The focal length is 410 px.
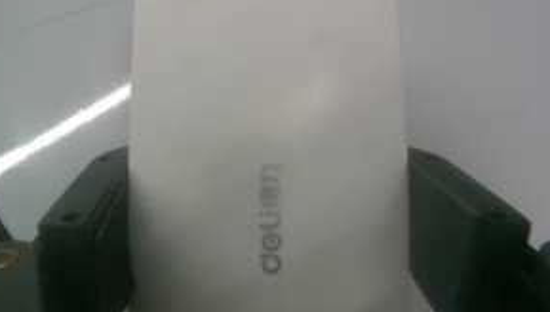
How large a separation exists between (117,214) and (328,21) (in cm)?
6.2

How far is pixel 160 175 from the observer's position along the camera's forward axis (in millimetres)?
86

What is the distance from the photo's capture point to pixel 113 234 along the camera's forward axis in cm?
7.4

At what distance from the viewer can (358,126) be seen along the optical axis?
94mm

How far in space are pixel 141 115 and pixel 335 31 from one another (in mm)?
47

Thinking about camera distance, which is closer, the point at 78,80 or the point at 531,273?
the point at 531,273

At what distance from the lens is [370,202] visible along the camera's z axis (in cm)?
9.2

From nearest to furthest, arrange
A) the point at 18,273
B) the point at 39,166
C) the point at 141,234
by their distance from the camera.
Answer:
the point at 18,273, the point at 141,234, the point at 39,166

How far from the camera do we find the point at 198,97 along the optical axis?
0.292 feet

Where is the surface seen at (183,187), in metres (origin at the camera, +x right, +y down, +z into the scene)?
(-0.020, 0.007, 0.087)

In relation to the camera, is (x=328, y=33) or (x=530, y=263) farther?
(x=328, y=33)

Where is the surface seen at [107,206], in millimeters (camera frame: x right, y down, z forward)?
(-31, 9, 73)

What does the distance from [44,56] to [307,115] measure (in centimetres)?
7.6

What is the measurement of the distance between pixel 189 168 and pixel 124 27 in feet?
0.186

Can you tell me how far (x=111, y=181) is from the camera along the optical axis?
79 millimetres

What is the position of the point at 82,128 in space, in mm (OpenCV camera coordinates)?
(-55, -8, 111)

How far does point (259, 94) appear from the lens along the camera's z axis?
0.298 feet

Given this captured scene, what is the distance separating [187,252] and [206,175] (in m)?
0.016

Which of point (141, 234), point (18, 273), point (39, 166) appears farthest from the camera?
point (39, 166)

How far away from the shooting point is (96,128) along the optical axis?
0.370 ft

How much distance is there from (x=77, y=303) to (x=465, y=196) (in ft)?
0.231

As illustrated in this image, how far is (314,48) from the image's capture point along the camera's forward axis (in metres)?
0.094

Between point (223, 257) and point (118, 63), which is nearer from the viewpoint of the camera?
point (223, 257)
